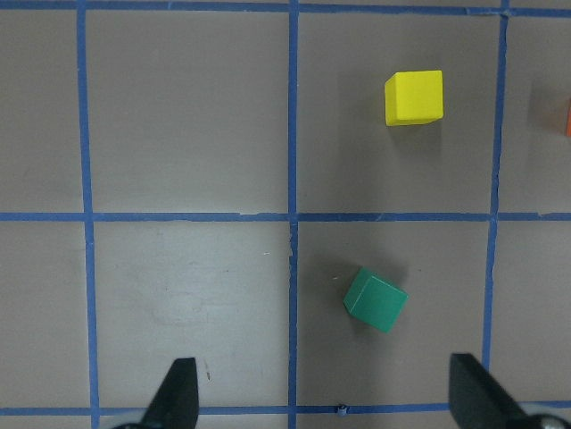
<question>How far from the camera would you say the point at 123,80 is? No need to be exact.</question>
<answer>47 centimeters</answer>
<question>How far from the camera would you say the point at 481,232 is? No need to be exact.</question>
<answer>50 centimeters</answer>
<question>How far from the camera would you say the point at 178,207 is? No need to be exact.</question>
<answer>49 centimeters</answer>
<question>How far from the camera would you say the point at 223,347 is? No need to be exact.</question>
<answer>50 centimeters</answer>
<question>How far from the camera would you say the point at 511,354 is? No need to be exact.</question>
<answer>51 centimeters</answer>
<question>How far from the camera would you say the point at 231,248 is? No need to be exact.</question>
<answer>49 centimeters</answer>
